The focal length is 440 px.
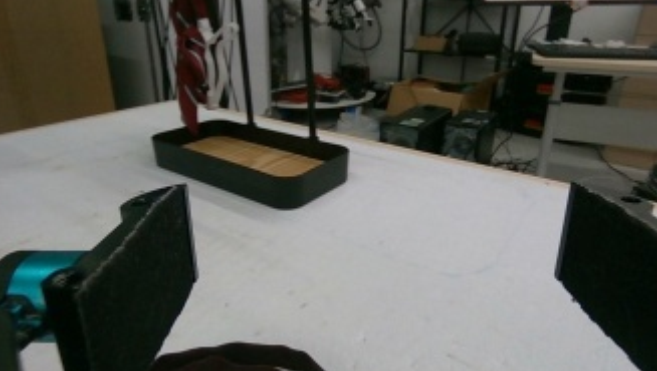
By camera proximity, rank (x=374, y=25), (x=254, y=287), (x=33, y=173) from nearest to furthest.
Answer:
(x=254, y=287), (x=33, y=173), (x=374, y=25)

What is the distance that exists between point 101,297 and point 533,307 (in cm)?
25.0

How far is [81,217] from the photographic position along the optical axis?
35.6cm

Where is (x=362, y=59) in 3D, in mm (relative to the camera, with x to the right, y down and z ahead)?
(284, -1049, 3624)

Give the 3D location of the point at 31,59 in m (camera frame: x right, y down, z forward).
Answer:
(-1.174, -0.501, 1.718)

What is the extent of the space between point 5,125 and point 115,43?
30.62 inches

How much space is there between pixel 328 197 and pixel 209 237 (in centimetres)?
11.4

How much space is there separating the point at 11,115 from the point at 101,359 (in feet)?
6.795

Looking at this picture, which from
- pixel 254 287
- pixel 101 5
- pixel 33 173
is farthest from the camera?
pixel 101 5

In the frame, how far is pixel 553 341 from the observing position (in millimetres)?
228

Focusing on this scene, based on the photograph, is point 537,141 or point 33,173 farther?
point 537,141

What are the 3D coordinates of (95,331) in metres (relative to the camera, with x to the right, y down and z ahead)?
(-0.032, 0.020, 0.060)

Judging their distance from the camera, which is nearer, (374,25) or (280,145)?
(280,145)

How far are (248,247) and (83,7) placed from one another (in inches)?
77.02

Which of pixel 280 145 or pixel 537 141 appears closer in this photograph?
pixel 280 145

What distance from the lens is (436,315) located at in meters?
0.246

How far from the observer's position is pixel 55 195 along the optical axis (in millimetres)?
394

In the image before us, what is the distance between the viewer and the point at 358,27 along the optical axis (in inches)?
119.55

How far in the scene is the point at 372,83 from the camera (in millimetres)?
3492

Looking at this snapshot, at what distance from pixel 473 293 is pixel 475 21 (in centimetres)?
331.9

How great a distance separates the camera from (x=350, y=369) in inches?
8.31

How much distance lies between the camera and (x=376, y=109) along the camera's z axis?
3.375 meters

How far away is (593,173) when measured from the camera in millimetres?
2192
